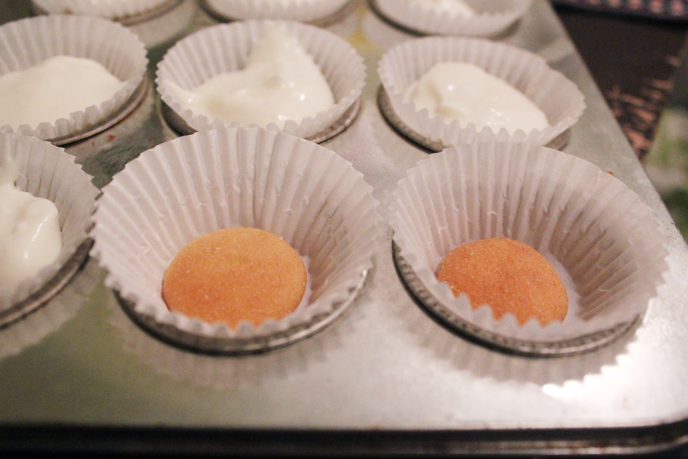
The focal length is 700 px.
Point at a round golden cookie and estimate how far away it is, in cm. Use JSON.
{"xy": [235, 278], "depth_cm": 17.5}
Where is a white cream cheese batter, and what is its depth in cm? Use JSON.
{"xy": [263, 86], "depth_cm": 21.9}
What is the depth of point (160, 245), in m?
0.188
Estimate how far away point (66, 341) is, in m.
0.164
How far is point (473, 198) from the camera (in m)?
0.200
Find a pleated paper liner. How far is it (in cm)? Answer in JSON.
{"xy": [230, 200], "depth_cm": 19.8}
